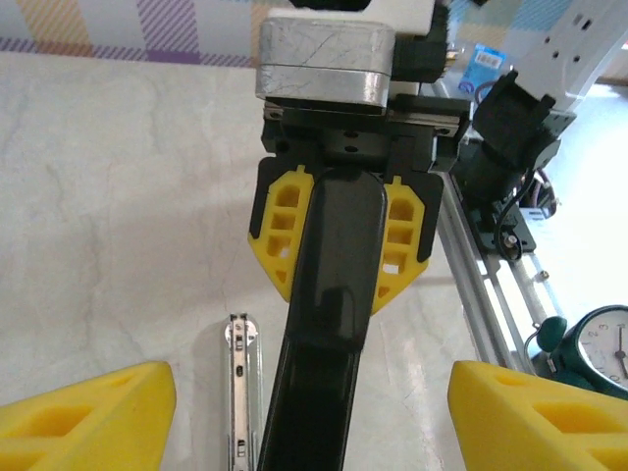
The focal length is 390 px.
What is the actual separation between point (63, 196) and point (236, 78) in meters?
0.31

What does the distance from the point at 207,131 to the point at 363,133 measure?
393 millimetres

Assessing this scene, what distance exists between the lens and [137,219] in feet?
1.37

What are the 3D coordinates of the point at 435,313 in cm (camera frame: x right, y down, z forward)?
(12.9, 7.8, 39.0)

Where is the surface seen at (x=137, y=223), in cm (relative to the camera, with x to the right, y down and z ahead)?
(-18.4, -1.5, 41.4)

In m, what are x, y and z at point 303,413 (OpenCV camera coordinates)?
(-0.002, 0.060, 0.129)

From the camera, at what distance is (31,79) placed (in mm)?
541

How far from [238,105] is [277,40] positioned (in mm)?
475

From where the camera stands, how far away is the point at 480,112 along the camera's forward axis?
1.370ft

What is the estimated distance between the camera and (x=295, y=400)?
130 millimetres

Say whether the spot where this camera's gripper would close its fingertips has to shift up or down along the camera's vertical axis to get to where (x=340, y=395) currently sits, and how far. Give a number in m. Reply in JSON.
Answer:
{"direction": "down", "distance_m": 0.018}

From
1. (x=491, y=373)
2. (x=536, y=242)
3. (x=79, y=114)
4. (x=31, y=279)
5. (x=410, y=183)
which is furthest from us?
(x=79, y=114)

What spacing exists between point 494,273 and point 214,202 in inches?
12.87

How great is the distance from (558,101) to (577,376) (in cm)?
24.7

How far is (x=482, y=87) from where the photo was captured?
544 mm

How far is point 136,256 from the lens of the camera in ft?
1.28

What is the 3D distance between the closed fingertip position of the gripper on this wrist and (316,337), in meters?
0.03

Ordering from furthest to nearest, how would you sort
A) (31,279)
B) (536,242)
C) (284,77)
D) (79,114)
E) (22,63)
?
1. (22,63)
2. (79,114)
3. (536,242)
4. (31,279)
5. (284,77)

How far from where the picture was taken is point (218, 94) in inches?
22.40

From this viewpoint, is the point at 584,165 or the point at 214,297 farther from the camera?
the point at 584,165

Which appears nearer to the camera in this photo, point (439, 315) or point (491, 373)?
point (491, 373)

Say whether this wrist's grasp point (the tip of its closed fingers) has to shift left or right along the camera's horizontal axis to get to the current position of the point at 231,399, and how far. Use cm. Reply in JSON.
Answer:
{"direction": "left", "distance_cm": 6.0}

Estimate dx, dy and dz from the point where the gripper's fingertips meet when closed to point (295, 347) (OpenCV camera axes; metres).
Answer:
(-0.005, 0.001, 0.033)

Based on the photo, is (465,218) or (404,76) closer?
(404,76)

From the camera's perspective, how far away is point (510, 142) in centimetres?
39.6

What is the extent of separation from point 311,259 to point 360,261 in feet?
0.06

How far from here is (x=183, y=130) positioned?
20.18 inches
